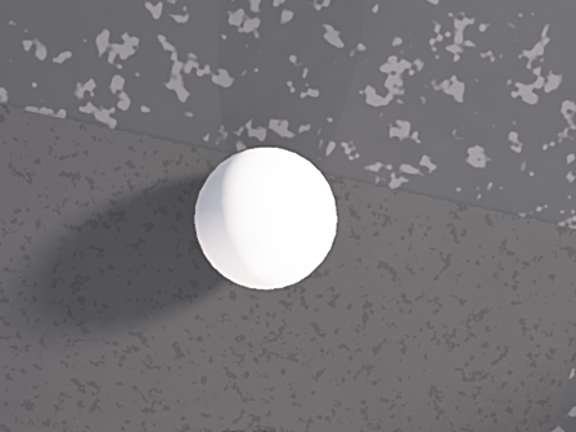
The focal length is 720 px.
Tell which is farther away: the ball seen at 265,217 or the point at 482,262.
point at 482,262
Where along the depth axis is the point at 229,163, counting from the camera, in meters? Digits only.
0.196
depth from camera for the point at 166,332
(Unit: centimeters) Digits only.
23.7
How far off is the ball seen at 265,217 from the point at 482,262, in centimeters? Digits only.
8.1
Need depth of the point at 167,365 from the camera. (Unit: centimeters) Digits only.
24.0
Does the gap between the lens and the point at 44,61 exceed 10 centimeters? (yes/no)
yes
